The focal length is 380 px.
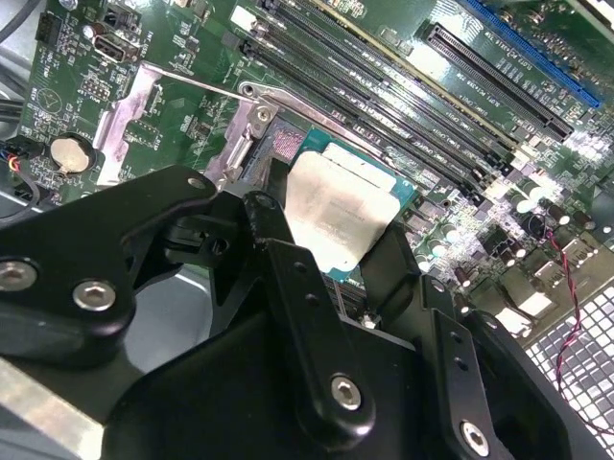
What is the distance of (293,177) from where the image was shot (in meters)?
0.141

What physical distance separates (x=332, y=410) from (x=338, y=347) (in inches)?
0.55

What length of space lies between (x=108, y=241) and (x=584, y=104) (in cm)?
22.6

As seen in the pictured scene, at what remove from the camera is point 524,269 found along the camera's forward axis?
0.233 m

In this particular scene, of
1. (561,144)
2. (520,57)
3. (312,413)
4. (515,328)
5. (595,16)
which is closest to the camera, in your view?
(312,413)

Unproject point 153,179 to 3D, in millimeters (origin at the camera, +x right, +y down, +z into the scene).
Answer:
(-40, -12, 99)

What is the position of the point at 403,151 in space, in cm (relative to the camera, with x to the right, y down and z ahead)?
(5.3, -4.1, 20.5)

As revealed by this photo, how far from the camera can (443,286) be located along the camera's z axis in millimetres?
126

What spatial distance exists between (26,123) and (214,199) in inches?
6.31

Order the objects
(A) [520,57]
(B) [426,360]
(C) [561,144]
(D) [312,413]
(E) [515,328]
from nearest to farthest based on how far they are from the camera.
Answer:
(D) [312,413], (B) [426,360], (A) [520,57], (C) [561,144], (E) [515,328]

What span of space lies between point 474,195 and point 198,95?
15.3cm

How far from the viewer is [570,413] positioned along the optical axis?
92mm

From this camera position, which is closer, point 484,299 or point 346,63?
point 346,63

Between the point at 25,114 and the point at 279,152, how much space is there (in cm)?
13.6

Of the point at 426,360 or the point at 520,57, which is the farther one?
the point at 520,57

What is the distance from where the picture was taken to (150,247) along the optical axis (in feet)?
0.331

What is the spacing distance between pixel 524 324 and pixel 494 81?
0.142m

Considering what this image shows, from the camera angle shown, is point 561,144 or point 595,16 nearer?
point 595,16

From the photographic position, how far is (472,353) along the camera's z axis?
0.310ft

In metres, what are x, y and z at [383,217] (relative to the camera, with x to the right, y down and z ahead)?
(0.030, -0.004, 0.148)

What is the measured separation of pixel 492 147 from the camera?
20.0 centimetres

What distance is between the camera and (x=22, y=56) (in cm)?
19.7

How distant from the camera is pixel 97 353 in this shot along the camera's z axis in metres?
0.060
